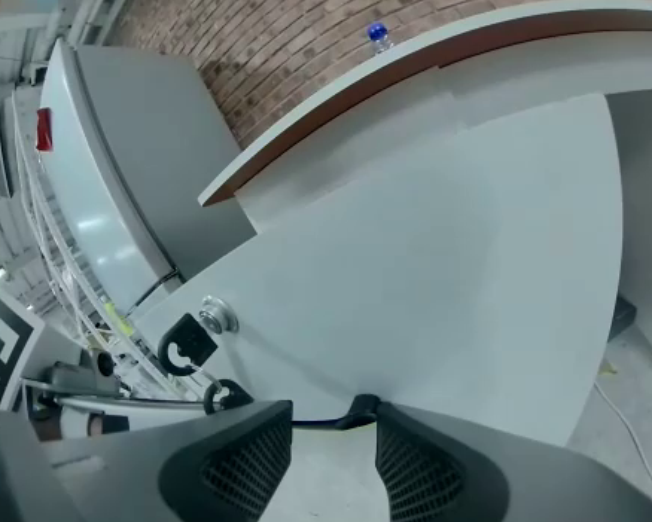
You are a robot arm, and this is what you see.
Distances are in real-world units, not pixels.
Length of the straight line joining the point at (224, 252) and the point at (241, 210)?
0.187m
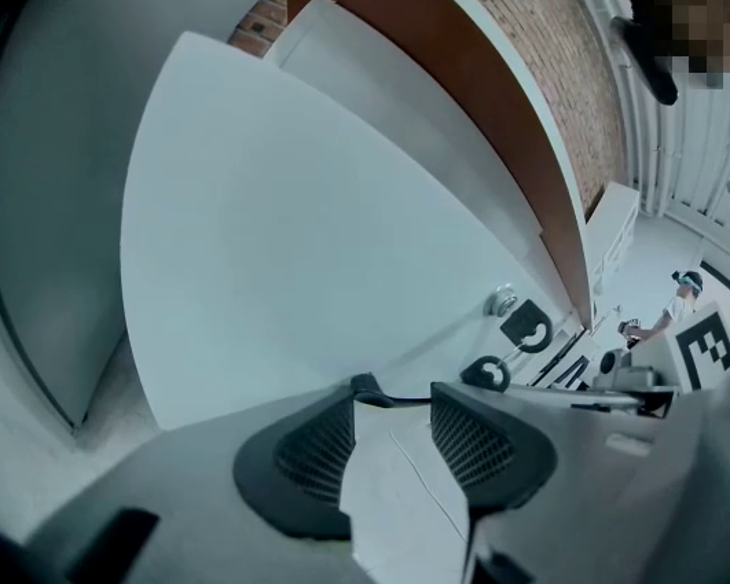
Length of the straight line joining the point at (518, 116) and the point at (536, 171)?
0.062m
